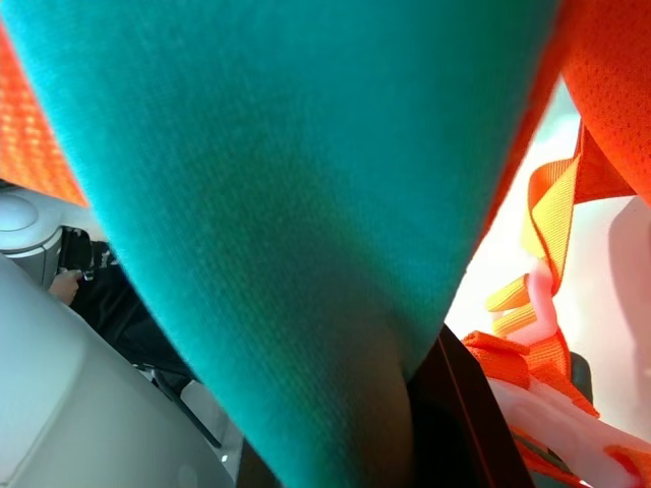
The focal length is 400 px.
Q: Let me know how far beyond point (444, 290) point (22, 451) sits along the viewing direction. I need it in centimetres. Digits only.
A: 11.8
Q: What is the depth value of point (408, 344)? I need it in centimetres. Digits only.
A: 6.2
Q: How far into the scene is point (49, 231), counting from the camera? I need it in centimetres. Digits only.
A: 31.7
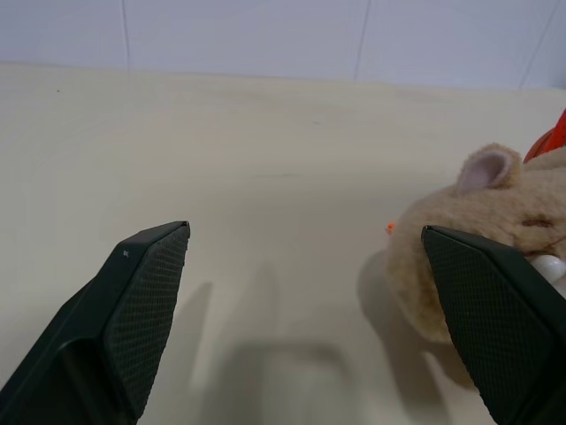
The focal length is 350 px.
Q: Let me know how far beyond point (491, 406) point (439, 251) sits along the viewing direction. I need it in centimetres. Digits only.
A: 2.5
Q: What is the depth value of point (225, 324)? I need it in centimetres. Digits only.
A: 15.5
Q: How far into the scene is point (531, 50), counting from the camera? I need it in centimetres. Digits only.
A: 64.9
